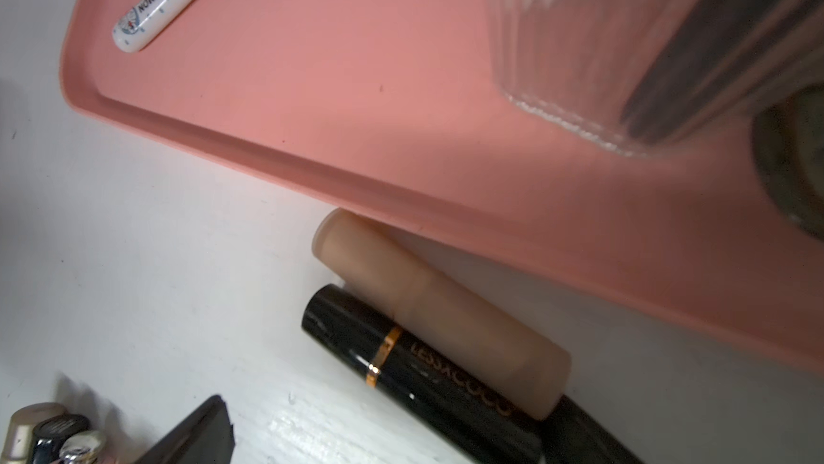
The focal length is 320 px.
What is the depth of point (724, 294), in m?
0.083
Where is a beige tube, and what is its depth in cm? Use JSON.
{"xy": [485, 341], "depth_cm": 9.3}
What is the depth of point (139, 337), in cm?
16.0
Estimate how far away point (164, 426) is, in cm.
14.9
